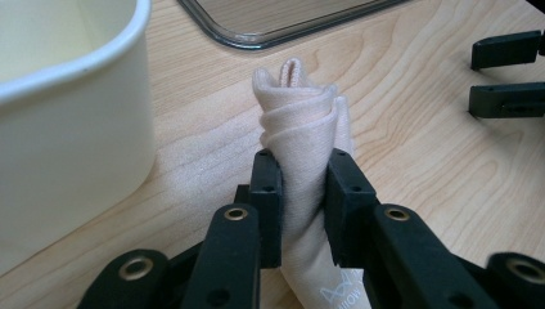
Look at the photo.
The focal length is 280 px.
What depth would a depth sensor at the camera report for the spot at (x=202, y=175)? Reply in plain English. 128 millimeters or so.
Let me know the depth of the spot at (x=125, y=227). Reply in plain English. It's about 110 millimeters away.
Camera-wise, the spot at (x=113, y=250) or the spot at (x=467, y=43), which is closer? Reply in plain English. The spot at (x=113, y=250) is closest.
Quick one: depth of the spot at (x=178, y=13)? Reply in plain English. Its depth is about 173 millimeters.
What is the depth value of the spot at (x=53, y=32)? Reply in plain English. Roughly 103 millimeters from the viewpoint.
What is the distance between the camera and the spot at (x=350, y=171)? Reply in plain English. About 84 millimeters from the camera.
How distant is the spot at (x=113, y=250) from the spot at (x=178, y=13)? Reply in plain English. Close to 142 millimeters.
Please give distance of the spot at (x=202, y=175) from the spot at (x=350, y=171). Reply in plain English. roughly 71 millimeters
